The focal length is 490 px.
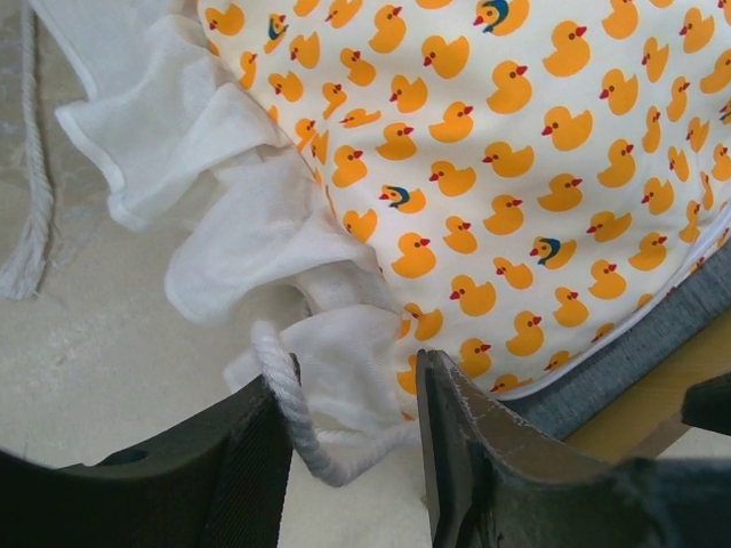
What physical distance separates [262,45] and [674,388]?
0.235 m

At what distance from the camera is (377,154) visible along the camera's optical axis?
0.599 feet

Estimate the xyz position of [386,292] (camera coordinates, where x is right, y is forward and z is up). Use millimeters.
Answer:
(8, 189, -7)

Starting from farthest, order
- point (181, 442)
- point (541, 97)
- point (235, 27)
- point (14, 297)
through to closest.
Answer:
point (14, 297)
point (235, 27)
point (541, 97)
point (181, 442)

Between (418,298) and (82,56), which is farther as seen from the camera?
(82,56)

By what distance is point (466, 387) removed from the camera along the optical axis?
11.1cm

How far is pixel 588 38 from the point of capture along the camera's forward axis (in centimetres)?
15.3

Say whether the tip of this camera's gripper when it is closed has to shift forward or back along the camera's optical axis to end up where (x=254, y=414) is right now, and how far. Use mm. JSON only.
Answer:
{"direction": "back", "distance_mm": 54}

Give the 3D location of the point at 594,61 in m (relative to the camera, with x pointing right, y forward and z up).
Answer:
(0.074, 0.154, 0.069)

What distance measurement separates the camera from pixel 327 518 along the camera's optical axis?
27.4 centimetres

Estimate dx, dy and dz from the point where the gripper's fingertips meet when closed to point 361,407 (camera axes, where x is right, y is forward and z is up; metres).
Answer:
(-0.002, 0.036, -0.024)

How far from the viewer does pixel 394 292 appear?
174 millimetres

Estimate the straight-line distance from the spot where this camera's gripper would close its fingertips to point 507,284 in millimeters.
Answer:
61

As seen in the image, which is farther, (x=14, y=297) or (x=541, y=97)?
(x=14, y=297)

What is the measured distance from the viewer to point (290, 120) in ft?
0.727

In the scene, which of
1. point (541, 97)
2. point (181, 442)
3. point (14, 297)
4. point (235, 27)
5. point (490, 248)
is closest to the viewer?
point (181, 442)

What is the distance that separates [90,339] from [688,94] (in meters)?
0.317

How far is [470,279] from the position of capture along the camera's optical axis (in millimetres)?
169

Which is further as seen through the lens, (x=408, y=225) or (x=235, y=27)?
(x=235, y=27)

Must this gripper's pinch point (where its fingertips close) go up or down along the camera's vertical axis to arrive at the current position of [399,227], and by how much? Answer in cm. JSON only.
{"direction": "up", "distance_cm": 4.2}

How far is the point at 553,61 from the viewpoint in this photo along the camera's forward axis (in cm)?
15.5

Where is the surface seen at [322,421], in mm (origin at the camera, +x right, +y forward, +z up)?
(-17, 200, -60)

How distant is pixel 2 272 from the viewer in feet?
0.934

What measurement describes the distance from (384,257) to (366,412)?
0.195ft

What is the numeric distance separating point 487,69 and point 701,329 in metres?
0.180

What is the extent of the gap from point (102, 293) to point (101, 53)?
0.436 ft

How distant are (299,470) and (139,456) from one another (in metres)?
0.222
